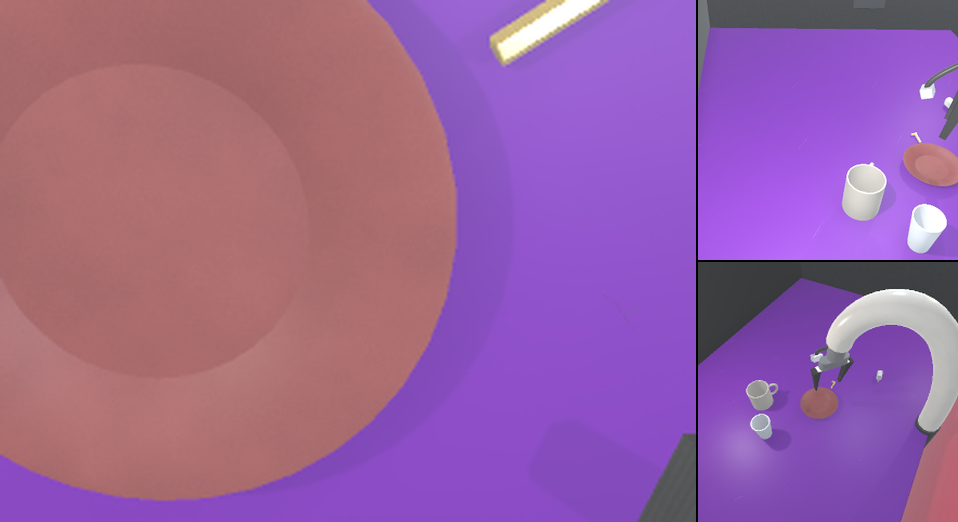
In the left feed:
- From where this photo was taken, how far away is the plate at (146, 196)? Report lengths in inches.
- About 7.1 in.
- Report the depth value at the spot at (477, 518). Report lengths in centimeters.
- Close to 23.1 cm.
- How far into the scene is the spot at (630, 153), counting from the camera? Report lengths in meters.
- Around 0.193 m.
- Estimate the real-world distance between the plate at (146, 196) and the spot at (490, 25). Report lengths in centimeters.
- Estimated: 9.1 cm.
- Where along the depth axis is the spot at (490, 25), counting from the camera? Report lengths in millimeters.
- 179 mm.
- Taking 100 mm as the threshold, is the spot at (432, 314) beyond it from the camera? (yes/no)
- Yes.
